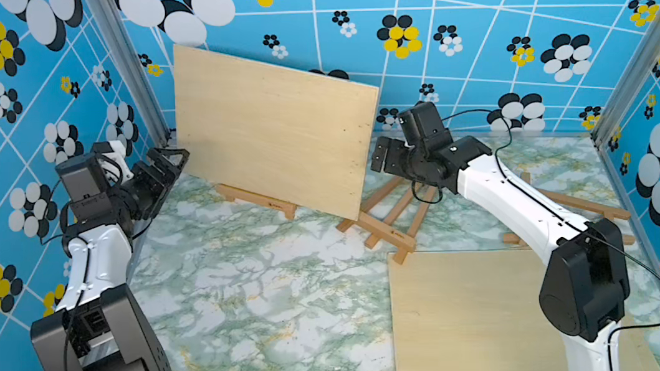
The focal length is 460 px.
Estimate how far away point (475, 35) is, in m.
1.05
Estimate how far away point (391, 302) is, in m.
0.92
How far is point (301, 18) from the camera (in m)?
1.01
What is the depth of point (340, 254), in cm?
100.2
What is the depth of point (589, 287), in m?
0.53
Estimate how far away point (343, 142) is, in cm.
92.7
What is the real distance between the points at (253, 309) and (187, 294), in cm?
14.3
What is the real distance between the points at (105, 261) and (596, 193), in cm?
104.4
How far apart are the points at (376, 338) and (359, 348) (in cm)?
3.8
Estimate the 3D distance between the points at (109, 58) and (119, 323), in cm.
76.2
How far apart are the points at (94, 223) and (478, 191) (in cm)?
53.5
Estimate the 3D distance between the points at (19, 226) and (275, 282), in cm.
46.1
